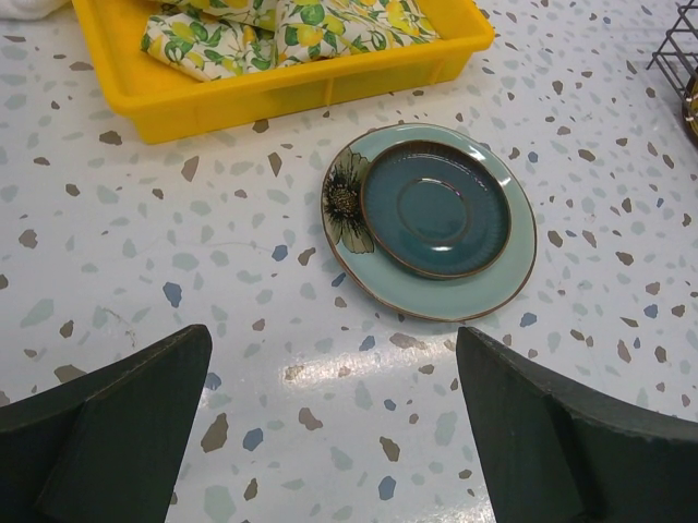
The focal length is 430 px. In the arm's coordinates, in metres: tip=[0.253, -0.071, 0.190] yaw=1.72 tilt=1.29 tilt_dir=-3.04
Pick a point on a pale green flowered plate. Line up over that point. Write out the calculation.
Pale green flowered plate: at (471, 296)
Going straight down, the gripper lands at: (301, 403)
Offset right in the picture ≈ 0.135 m
Offset up in the picture ≈ 0.085 m
Picture right, in the arm's axes = (cos(yaw), sin(yaw)) = (cos(1.72), sin(1.72)) = (-0.149, 0.989)
Picture up, in the arm's axes = (-sin(yaw), cos(yaw)) = (-0.989, -0.149)
Move = offset right · picture right + offset up · picture up = 0.135 · (-0.149, 0.989) + 0.085 · (-0.989, -0.149) = (-0.104, 0.121) m
Goal = tip + move = (0.253, -0.071) + (-0.104, 0.121) = (0.149, 0.050) m
Distance to move = √((-0.104)² + 0.121²) = 0.160 m
Lined up before moving (within 0.02 m)? 0.160 ≥ 0.02, so no
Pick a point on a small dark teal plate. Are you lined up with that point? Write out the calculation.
Small dark teal plate: at (434, 209)
Going straight down, the gripper lands at: (301, 403)
Offset right in the picture ≈ 0.111 m
Offset up in the picture ≈ 0.168 m
Picture right, in the arm's axes = (cos(yaw), sin(yaw)) = (cos(1.72), sin(1.72)) = (-0.149, 0.989)
Picture up, in the arm's axes = (-sin(yaw), cos(yaw)) = (-0.989, -0.149)
Move = offset right · picture right + offset up · picture up = 0.111 · (-0.149, 0.989) + 0.168 · (-0.989, -0.149) = (-0.183, 0.085) m
Goal = tip + move = (0.253, -0.071) + (-0.183, 0.085) = (0.070, 0.014) m
Distance to move = √((-0.183)² + 0.085²) = 0.202 m
Lined up (within 0.02 m)? 0.202 ≥ 0.02, so no
